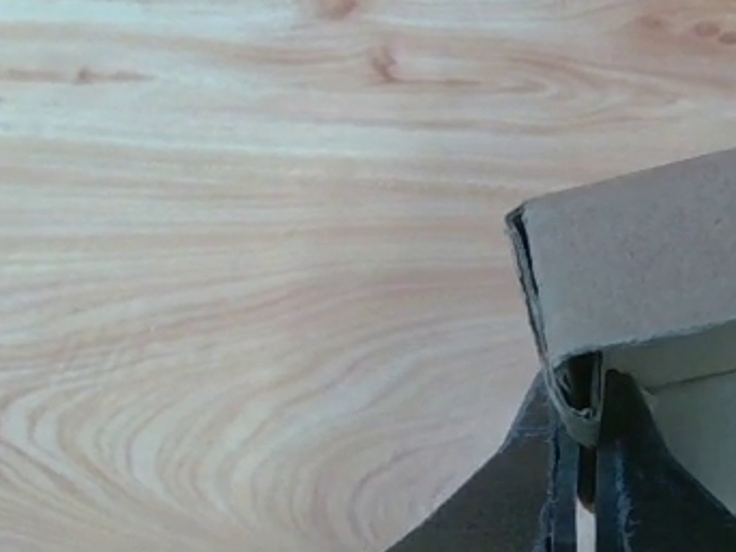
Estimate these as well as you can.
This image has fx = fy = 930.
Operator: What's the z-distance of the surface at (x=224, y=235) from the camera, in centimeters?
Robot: Depth: 21.7 centimeters.
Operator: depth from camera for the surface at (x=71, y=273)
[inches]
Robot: I'd estimate 9.1 inches.
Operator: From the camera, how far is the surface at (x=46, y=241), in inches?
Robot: 9.3 inches.
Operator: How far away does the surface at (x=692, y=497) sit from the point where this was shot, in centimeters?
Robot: About 9.0 centimeters.
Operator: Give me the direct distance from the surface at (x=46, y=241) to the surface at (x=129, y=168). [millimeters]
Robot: Roughly 25 millimeters.
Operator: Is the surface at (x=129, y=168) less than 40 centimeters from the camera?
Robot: Yes
